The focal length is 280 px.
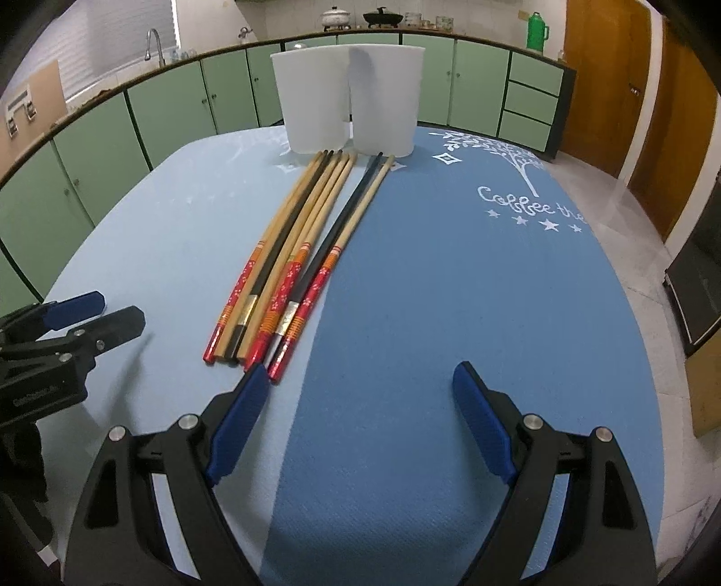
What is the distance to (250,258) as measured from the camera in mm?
168

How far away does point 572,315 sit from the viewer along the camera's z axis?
0.138m

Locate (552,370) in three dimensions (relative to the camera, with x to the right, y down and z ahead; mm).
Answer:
(101, 40, 118)

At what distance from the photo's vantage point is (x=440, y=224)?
0.625 ft

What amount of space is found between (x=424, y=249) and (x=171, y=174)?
0.350 metres

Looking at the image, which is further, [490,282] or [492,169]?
[492,169]

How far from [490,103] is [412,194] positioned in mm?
1884

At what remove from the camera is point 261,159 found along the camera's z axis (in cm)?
27.5

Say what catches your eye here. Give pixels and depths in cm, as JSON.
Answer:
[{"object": "white two-compartment utensil holder", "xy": [316, 104], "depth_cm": 22.6}, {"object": "dark blue mat", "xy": [451, 271], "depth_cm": 16.2}]

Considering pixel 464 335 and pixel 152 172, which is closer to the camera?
pixel 464 335

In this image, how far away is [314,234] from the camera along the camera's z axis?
0.581ft

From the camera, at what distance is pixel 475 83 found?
4.316ft

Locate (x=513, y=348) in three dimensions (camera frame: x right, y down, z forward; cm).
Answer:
(7.9, 2.8, 12.8)

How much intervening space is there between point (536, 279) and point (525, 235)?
4.6 cm

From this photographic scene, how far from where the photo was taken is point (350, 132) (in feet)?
0.917

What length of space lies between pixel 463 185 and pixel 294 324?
193mm

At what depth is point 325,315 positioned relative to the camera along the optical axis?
144 millimetres

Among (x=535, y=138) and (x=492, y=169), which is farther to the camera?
(x=535, y=138)
